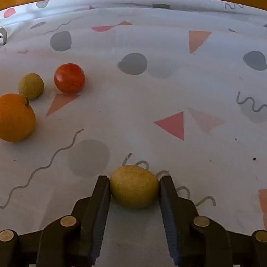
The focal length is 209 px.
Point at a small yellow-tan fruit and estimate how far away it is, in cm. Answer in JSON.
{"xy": [134, 186], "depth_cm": 10.7}
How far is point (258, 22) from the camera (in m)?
0.26
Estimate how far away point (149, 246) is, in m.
0.10
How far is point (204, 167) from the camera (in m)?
0.13
